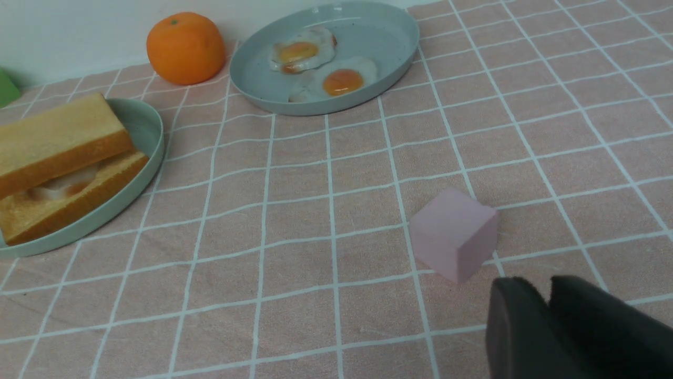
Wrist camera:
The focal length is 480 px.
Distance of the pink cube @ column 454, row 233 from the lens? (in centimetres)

25.2 centimetres

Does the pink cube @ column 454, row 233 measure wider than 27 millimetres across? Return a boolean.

true

